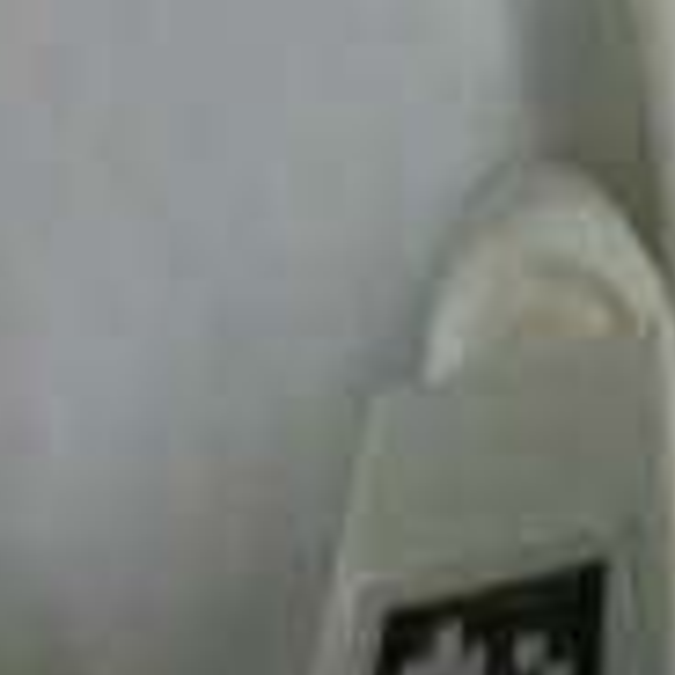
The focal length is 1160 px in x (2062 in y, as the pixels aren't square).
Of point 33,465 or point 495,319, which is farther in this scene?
point 33,465

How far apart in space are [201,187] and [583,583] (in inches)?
3.20

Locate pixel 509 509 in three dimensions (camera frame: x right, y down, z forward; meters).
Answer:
(0.016, 0.009, 0.106)

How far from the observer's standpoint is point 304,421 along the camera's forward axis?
0.17m

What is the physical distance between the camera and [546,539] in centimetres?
10.2

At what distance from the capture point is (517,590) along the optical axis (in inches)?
3.93

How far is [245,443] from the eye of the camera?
167 mm

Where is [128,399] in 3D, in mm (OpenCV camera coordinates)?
(-29, 5, 168)

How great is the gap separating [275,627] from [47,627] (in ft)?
0.10

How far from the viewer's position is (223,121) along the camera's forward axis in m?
0.16

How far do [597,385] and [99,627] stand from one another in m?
0.09

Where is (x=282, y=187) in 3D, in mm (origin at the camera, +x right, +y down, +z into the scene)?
(-7, -12, 163)

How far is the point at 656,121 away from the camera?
0.15 m

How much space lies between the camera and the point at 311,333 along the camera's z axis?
165mm

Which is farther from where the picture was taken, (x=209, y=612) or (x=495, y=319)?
(x=209, y=612)

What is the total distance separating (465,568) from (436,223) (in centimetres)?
6.2

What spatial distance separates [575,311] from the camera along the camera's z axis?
13.5cm

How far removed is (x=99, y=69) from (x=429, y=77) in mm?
44

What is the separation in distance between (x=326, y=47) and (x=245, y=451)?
0.111ft

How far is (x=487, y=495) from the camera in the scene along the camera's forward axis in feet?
0.36
